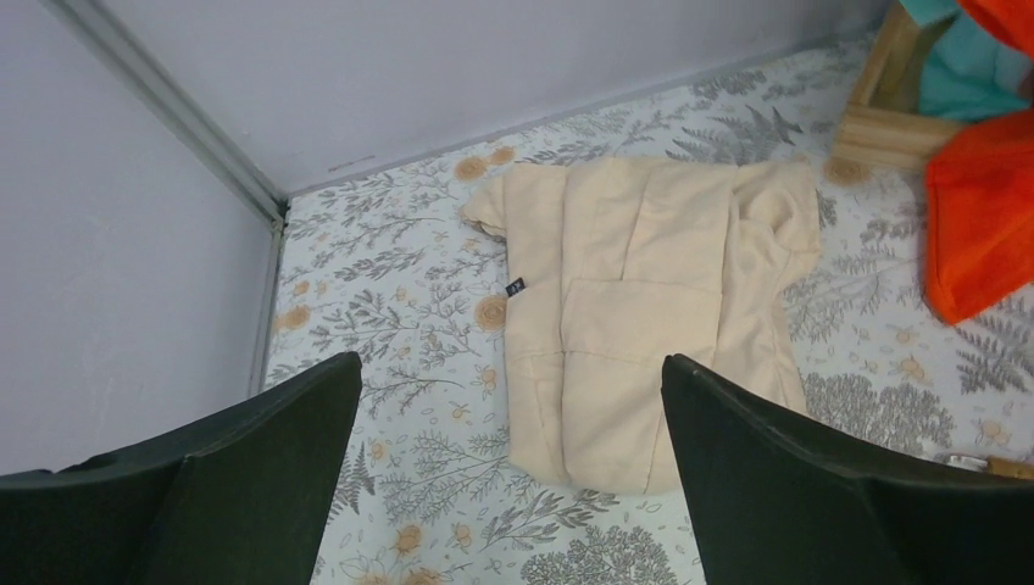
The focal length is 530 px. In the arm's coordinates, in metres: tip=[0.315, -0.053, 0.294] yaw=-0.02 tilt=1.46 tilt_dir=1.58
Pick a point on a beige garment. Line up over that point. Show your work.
Beige garment: at (659, 306)
Spot straight below the gripper: (611, 534)
Error right in the picture ≈ 0.056 m
Error up in the picture ≈ 0.151 m
Picture right, in the arm's axes = (cos(yaw), sin(yaw)) = (cos(-0.02), sin(-0.02)) = (1.000, -0.020)
Picture up, in the arm's axes = (-sin(yaw), cos(yaw)) = (0.020, 1.000)
Move = error right × picture right + error up × picture up = 0.056 × (1.000, -0.020) + 0.151 × (0.020, 1.000) = (0.059, 0.150) m
New position = tip + move = (0.315, -0.053) + (0.059, 0.150) = (0.374, 0.097) m
Distance to move = √(0.059² + 0.150²) = 0.161 m
Already lined up (within 0.02 m)? 0.161 ≥ 0.02, so no
